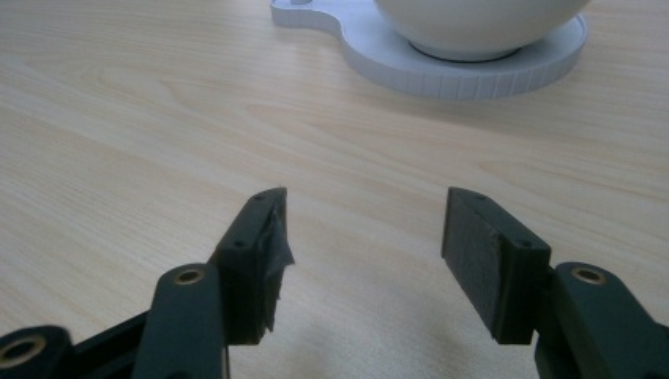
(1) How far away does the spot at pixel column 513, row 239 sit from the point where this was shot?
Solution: 7.2 centimeters
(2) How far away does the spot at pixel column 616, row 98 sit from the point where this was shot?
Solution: 18.7 centimeters
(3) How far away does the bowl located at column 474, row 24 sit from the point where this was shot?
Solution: 17.6 centimeters
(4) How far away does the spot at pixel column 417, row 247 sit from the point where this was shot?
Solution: 14.3 centimeters
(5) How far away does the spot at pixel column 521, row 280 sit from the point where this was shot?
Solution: 7.1 centimeters
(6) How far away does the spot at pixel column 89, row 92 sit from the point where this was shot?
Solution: 27.1 centimeters
